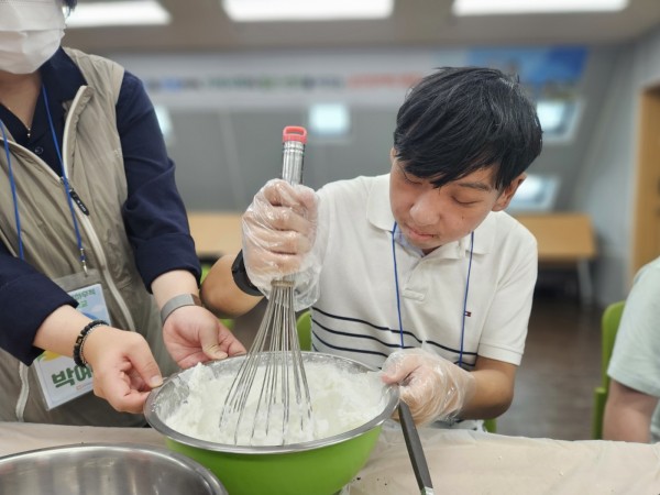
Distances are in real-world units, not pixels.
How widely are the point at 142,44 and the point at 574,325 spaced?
382 centimetres

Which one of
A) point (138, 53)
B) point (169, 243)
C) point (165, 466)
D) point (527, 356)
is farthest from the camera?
point (138, 53)

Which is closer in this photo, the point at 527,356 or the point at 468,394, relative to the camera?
the point at 468,394

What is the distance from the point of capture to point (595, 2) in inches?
142

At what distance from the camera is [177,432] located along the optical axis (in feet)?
2.30

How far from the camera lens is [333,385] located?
927 millimetres

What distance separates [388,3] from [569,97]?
1849 millimetres

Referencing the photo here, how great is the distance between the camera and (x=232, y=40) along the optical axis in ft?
13.9

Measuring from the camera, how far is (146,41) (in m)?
4.26

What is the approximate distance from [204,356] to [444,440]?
42cm

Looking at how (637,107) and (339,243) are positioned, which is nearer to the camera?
(339,243)

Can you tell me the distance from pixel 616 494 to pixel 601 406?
0.65m

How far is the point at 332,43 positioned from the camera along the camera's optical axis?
432 centimetres

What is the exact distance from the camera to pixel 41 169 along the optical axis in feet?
3.44

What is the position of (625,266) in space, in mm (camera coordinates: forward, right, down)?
(4566, 2289, 149)

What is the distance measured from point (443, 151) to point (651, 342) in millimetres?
622

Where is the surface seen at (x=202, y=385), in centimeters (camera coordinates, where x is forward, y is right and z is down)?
(89, -19, 21)

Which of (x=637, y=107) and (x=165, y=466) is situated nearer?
(x=165, y=466)

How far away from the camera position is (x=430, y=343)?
1205 mm

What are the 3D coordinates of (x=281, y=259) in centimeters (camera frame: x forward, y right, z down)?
(82, -7, 2)

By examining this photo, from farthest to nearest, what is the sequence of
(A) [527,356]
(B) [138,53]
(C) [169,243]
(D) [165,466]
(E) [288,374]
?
1. (B) [138,53]
2. (A) [527,356]
3. (C) [169,243]
4. (E) [288,374]
5. (D) [165,466]

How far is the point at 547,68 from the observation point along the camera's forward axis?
4.45 m

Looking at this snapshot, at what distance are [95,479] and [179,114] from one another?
445 cm
